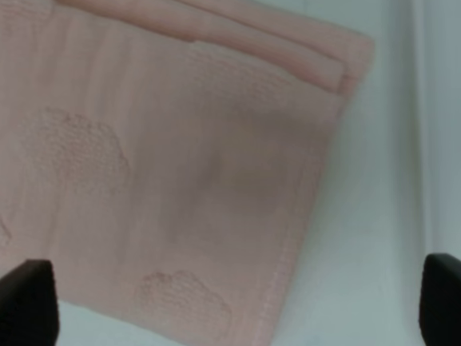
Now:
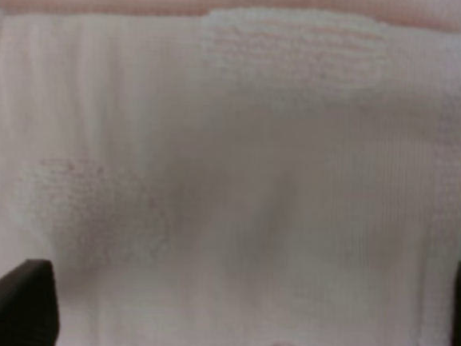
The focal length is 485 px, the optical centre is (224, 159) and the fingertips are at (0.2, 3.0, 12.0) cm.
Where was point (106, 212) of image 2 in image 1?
[85, 156]
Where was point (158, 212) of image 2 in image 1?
[124, 162]
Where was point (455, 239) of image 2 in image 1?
[307, 216]
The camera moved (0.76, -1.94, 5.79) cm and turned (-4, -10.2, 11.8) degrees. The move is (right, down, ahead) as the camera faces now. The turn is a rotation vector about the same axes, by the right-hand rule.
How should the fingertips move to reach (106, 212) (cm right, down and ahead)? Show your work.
In image 1: (85, 156)
Lens distortion: small
Without the rotation = (85, 156) rotated by (4, 10.2, -11.8) degrees = (173, 142)
Shift in y = 142 - 212 = -70 px
Pixels from centre = 142 - 159 = -17 px
Depth = (focal length * move down - pixels from centre * move ahead) / shift = (485 * (-1.94) - (-17) * 5.79) / (-70) = (-940.9 - (-98.43)) / (-70) = -842.47 / (-70) = 12.0 cm
Right of the camera = (x - centre x) * depth / focal length = (106 - 224) * 12.0 / 485 = -2.9 cm
Down from the camera = (y - centre y) * depth / focal length = (212 - 159) * 12.0 / 485 = 1.3 cm
From the fingertips = (right, down, depth) - fingertips = (-2.9, 1.3, 12.0) - (0.2, 3.0, 12.0) = (-3.1, -1.7, 0.0) cm
Between the fingers? maybe
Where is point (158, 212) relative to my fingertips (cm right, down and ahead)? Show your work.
In image 1: (124, 162)
Lens distortion: small
Without the rotation = (124, 162) rotated by (4, 10.2, -11.8) degrees = (210, 140)
Shift in y = 140 - 212 = -72 px
Pixels from centre = 140 - 159 = -19 px
Depth = (focal length * move down - pixels from centre * move ahead) / shift = (485 * (-1.94) - (-19) * 5.79) / (-72) = (-940.9 - (-110.01)) / (-72) = -830.89 / (-72) = 11.5 cm
Right of the camera = (x - centre x) * depth / focal length = (158 - 224) * 11.5 / 485 = -1.6 cm
Down from the camera = (y - centre y) * depth / focal length = (212 - 159) * 11.5 / 485 = 1.3 cm
From the fingertips = (right, down, depth) - fingertips = (-1.6, 1.3, 11.5) - (0.2, 3.0, 12.0) = (-1.8, -1.7, -0.5) cm
Between the fingers? maybe
